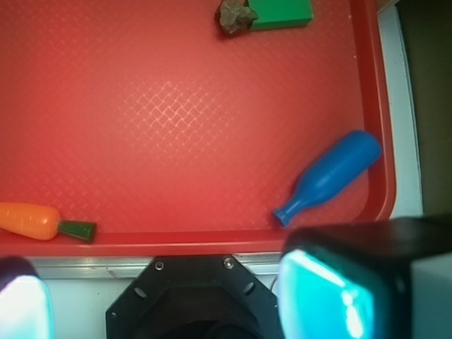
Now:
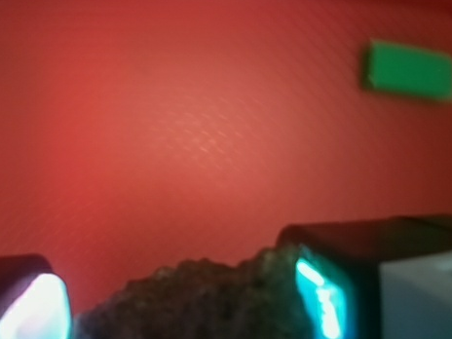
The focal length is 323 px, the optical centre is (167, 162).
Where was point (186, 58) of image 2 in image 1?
[133, 3]
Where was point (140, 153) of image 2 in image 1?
[105, 70]
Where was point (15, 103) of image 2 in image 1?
[8, 44]
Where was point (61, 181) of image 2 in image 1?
[47, 96]
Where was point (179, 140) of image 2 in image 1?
[133, 58]
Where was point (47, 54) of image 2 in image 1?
[31, 8]
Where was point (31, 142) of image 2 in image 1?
[22, 71]
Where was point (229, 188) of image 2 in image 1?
[172, 88]
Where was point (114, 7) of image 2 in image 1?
out of view
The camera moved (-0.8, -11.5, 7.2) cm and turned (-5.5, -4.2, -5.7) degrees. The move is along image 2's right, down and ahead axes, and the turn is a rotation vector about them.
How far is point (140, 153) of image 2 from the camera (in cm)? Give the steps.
Same point in image 1: (105, 70)
Lens distortion: small
Without the rotation = (105, 70) rotated by (5.5, 4.2, 5.7) degrees = (139, 32)
Disparity in y = 32 - 153 = -121 px
Pixels from centre = 32 - 162 = -130 px
Depth = (focal length * move down - pixels from centre * move ahead) / disparity = (323 * (-11.5) - (-130) * 7.2) / (-121) = (-3714.5 - (-936)) / (-121) = -2778.5 / (-121) = 23.0 cm
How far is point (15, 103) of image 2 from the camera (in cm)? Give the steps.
Same point in image 1: (8, 44)
Lens distortion: small
Without the rotation = (8, 44) rotated by (5.5, 4.2, 5.7) degrees = (44, -3)
Disparity in y = -3 - 103 = -106 px
Pixels from centre = -3 - 162 = -165 px
Depth = (focal length * move down - pixels from centre * move ahead) / disparity = (323 * (-11.5) - (-165) * 7.2) / (-106) = (-3714.5 - (-1188)) / (-106) = -2526.5 / (-106) = 23.8 cm
